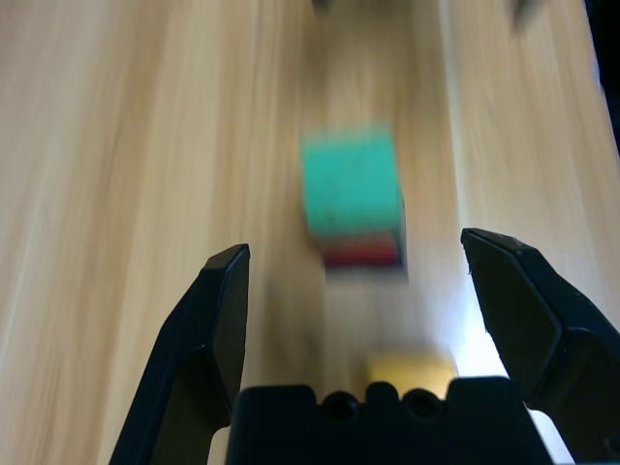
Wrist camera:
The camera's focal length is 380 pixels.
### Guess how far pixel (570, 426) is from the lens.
8 cm

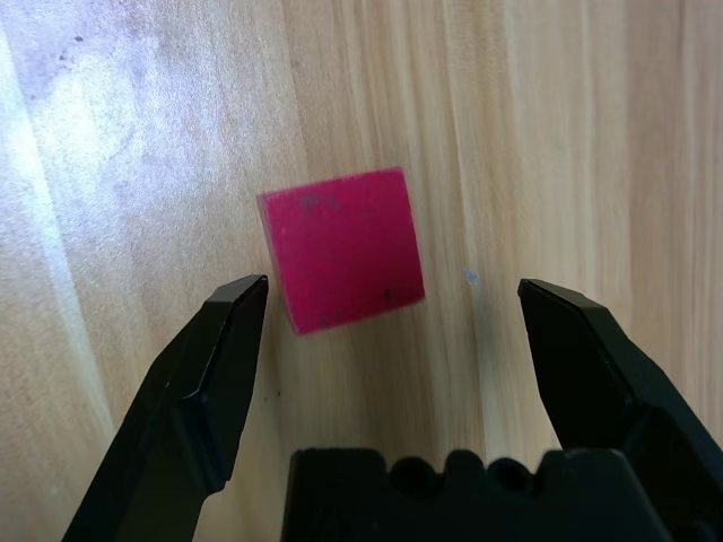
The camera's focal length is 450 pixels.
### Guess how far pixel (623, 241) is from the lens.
20 cm

